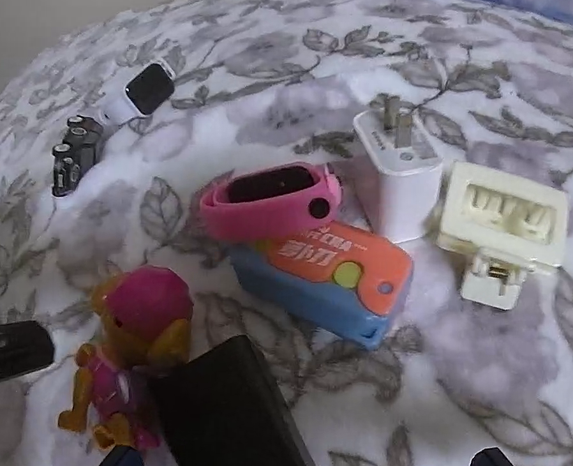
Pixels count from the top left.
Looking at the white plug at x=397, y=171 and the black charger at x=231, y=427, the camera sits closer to the black charger.
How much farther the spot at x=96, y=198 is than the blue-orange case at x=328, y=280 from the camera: 9 cm.
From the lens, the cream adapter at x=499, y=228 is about 14 cm away.
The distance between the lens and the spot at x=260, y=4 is 37 cm.
